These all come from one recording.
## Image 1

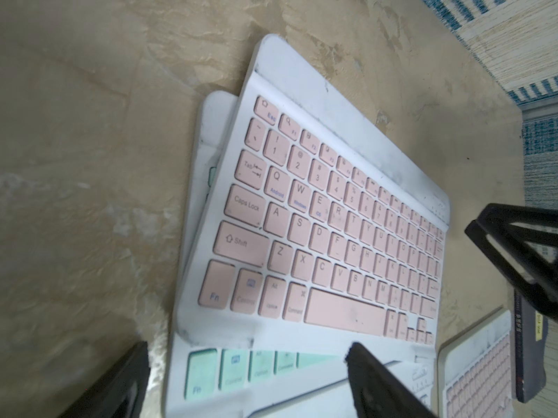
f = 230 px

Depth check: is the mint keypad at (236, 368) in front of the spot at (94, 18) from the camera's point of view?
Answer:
No
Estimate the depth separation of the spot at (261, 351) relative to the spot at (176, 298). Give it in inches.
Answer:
1.0
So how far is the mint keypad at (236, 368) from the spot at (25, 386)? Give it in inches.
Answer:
3.0
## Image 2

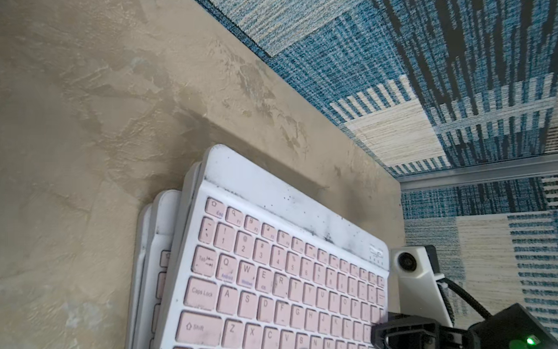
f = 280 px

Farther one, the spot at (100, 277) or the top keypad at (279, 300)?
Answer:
top keypad at (279, 300)
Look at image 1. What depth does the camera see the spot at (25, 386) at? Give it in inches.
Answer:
2.7
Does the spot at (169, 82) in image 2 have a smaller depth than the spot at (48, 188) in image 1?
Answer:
No
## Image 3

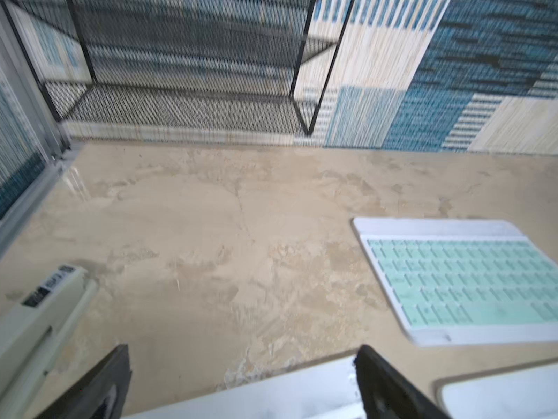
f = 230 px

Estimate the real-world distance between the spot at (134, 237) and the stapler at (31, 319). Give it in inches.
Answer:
4.3
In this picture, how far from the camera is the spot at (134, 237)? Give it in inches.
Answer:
9.4
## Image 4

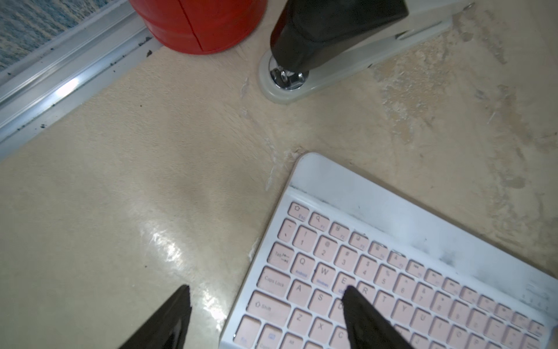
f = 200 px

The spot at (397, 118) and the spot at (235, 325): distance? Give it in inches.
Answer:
7.3
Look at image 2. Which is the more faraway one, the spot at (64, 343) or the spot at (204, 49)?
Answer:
spot at (204, 49)
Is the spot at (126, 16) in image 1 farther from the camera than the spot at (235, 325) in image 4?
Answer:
No
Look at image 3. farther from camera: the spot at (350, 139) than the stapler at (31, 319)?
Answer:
Yes
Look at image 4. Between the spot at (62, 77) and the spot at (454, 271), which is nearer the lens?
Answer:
spot at (62, 77)
